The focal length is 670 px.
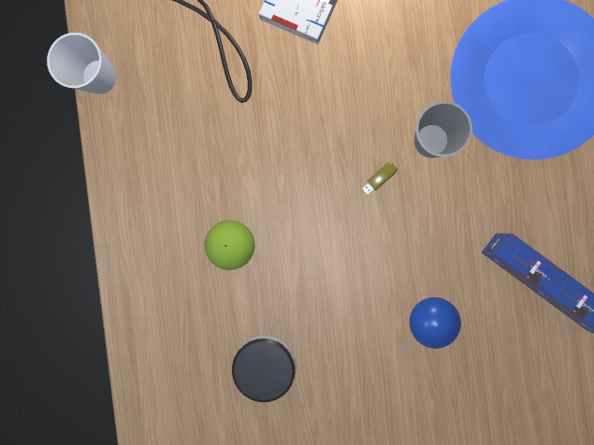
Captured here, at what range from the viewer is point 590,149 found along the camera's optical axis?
0.899m

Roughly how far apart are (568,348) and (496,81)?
0.371 m

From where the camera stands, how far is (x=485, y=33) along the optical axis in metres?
0.897

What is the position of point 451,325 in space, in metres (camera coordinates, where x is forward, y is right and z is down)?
(0.846, 0.195, 0.131)

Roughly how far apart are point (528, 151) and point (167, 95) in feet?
1.632

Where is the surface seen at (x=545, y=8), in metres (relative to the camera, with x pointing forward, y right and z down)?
(0.891, 0.331, -0.285)

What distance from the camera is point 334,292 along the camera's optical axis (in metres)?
0.918

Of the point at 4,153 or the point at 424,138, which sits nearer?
the point at 424,138

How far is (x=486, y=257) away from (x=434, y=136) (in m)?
0.179

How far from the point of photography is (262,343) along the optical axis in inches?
34.97

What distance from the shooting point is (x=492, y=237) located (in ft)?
2.966

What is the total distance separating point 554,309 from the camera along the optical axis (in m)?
0.900

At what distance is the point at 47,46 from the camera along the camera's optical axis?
1576 millimetres

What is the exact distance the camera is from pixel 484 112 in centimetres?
89.9

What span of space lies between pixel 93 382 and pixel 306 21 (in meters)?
1.048

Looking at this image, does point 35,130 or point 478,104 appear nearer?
point 478,104
